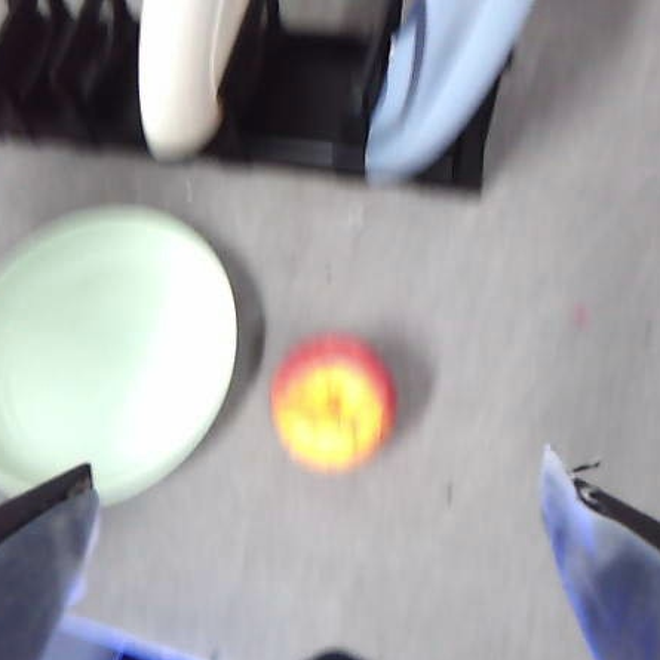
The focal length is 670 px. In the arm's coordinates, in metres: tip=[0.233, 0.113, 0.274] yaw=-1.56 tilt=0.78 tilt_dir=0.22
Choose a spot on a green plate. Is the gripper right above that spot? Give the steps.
Green plate: pixel (94, 352)
Spot straight below the gripper: (413, 578)
Gap right in the picture ≈ -0.212 m
Gap up in the picture ≈ 0.148 m
Picture right, in the arm's axes = (cos(yaw), sin(yaw)) = (cos(-1.56), sin(-1.56)) = (0.011, -1.000)
Picture up, in the arm's axes = (-sin(yaw), cos(yaw)) = (1.000, 0.011)
Move = gap right × picture right + gap up × picture up = -0.212 × (0.011, -1.000) + 0.148 × (1.000, 0.011) = (0.146, 0.214) m
Goal = tip + move = (0.233, 0.113) + (0.146, 0.214) = (0.379, 0.327) m
Distance to move = √(0.146² + 0.214²) = 0.259 m
Lined up (within 0.02 m)? 0.259 ≥ 0.02, so no
